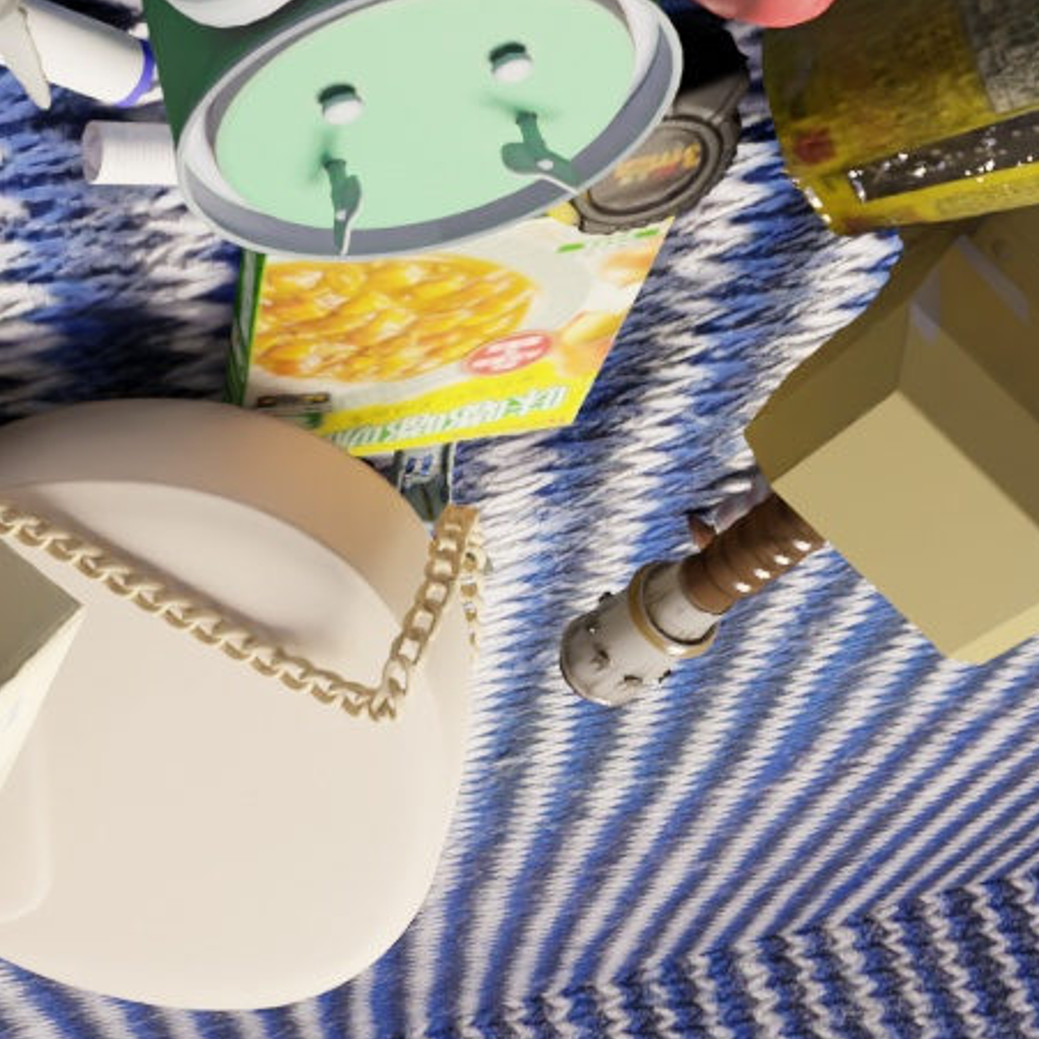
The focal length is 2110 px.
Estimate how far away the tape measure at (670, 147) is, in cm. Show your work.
Opposite edges: (714, 16), (596, 234)
True size: about 7.2 cm
Size in the image = sqrt((714 - 596)^2 + (234 - 16)^2) = 248 px
Depth = focal length * true size / size in the image = 2110 * 7.2 / 248 = 61.3 cm
